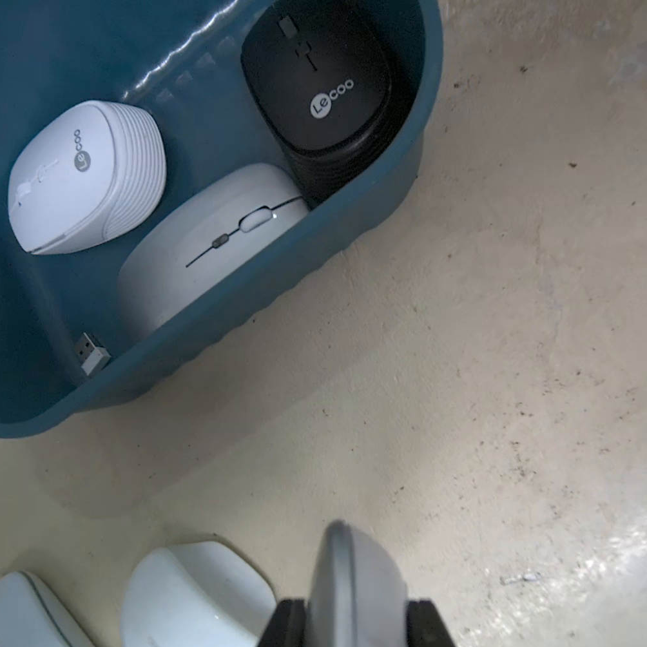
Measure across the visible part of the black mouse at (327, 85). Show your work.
Physical size ≈ 5.5 cm
Edges: (265, 118), (390, 52)
Size in pixels = √((390 - 265)² + (118 - 52)²) = 141 px
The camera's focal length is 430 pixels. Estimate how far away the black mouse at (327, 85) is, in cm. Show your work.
Depth = focal length · physical size / size in pixels = 430 · 5.5 / 141 = 16.8 cm
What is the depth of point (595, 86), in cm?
18.1
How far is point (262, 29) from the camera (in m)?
0.188
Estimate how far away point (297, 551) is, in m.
0.205
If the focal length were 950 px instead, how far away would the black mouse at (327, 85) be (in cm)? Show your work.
Depth = focal length · physical size / size in pixels = 950 · 5.5 / 141 = 37.1 cm
